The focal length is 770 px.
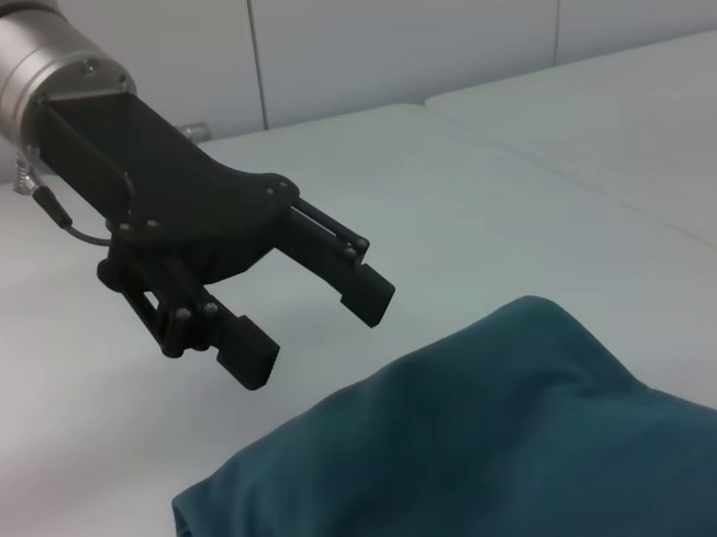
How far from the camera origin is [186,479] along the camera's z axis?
0.388 m

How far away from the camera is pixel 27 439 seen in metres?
0.423

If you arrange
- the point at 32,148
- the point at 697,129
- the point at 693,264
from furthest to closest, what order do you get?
the point at 697,129
the point at 693,264
the point at 32,148

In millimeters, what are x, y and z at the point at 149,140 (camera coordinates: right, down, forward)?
(-93, -57, 348)

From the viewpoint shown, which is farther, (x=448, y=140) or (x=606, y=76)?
(x=606, y=76)

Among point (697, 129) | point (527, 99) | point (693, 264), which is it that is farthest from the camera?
point (527, 99)

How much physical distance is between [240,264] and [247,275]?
23.0 centimetres

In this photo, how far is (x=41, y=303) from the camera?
553 millimetres

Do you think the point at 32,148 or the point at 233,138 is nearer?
the point at 32,148

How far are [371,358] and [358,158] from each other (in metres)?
0.344

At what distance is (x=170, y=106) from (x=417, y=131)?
26.5 centimetres

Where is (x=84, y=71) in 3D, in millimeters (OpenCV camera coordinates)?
(-126, -90, 361)

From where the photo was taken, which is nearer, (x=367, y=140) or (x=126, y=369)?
(x=126, y=369)

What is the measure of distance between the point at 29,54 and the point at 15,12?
3.0 cm

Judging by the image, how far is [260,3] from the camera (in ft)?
2.691

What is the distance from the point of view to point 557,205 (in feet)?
2.081

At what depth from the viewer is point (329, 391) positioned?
0.440m

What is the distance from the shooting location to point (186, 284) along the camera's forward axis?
309 millimetres

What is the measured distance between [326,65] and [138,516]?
0.623 metres

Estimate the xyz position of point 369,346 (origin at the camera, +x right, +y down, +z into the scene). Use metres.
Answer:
(0.007, 0.049, 0.475)

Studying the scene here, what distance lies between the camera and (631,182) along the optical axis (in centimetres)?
66.3

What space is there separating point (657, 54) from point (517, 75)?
7.58 inches

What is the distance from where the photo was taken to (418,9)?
89.4 centimetres
